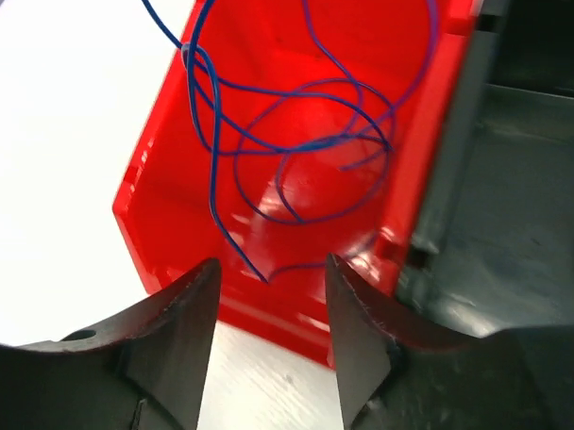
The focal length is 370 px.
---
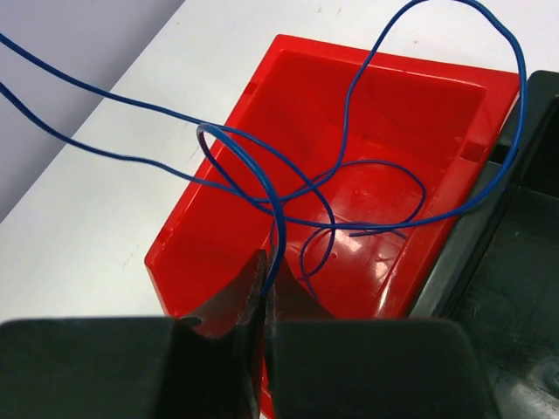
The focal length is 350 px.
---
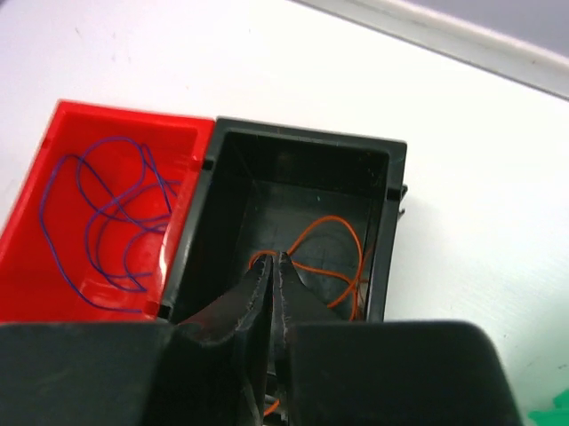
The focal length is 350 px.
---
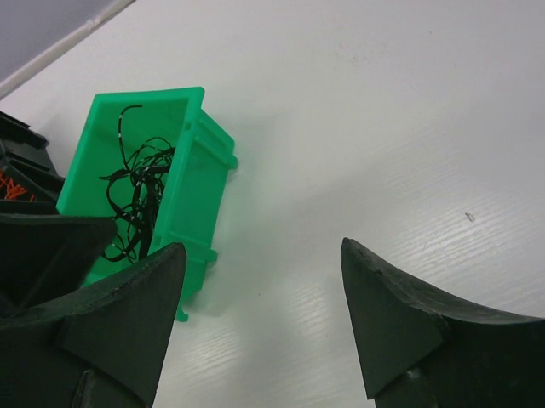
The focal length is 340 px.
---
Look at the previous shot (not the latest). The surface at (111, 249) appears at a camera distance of twenty-nine centimetres.
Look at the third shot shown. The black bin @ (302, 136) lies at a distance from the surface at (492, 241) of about sixteen centimetres.
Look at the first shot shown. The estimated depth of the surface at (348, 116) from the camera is twenty-two centimetres.
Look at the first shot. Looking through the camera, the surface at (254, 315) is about seventeen centimetres away.
